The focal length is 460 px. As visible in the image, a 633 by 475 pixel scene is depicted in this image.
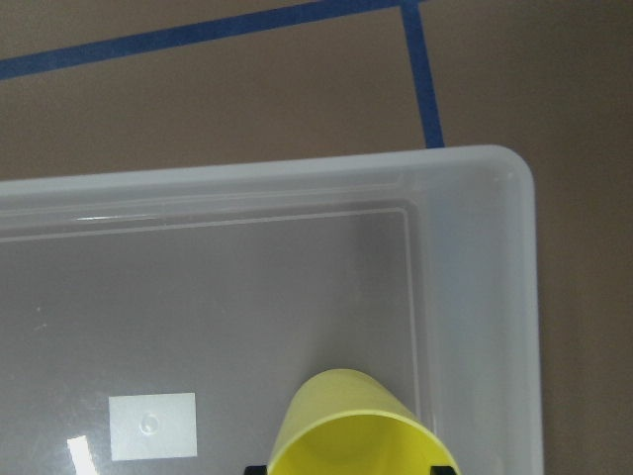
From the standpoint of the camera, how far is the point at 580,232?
251 millimetres

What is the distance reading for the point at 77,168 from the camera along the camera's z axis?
23.6 cm

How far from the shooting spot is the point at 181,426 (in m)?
0.243

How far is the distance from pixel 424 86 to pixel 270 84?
0.081 metres

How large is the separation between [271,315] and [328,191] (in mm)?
72

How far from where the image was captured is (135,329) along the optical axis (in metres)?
0.240

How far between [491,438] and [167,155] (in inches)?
7.99

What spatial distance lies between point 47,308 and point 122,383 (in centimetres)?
5.5

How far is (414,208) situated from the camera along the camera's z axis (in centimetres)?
24.5

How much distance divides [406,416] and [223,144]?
0.515ft

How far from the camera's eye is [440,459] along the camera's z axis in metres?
0.182

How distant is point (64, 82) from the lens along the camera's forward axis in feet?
0.766

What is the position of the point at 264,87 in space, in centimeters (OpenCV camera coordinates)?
(-2.7, -7.9, 23.9)

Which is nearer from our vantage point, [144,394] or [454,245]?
[454,245]

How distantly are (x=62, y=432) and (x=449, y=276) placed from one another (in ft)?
0.709

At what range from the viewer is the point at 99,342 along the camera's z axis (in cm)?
24.0

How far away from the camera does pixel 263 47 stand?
238 mm

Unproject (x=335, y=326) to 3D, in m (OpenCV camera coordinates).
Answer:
(0.010, 0.046, 0.246)

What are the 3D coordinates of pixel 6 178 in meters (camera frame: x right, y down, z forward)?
(-0.158, -0.031, 0.234)

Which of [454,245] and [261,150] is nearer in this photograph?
[454,245]

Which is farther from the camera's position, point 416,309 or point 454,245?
point 416,309
